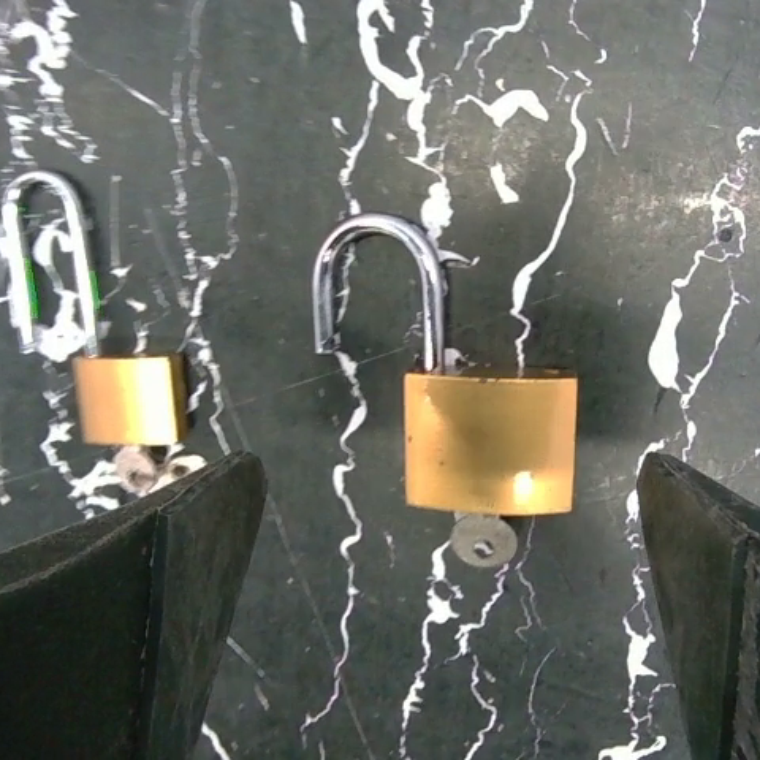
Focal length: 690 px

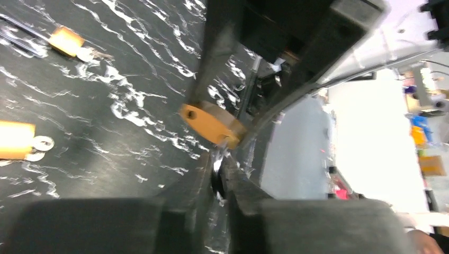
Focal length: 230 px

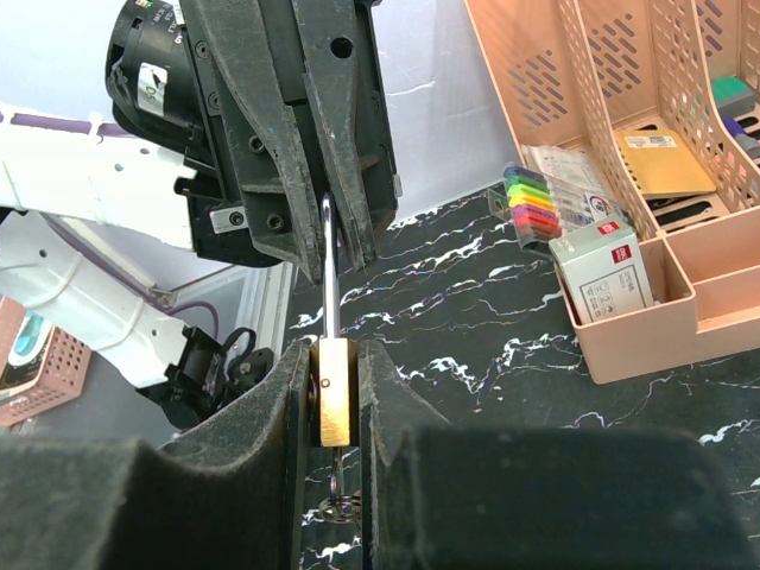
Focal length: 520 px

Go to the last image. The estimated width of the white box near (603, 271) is 56 mm.
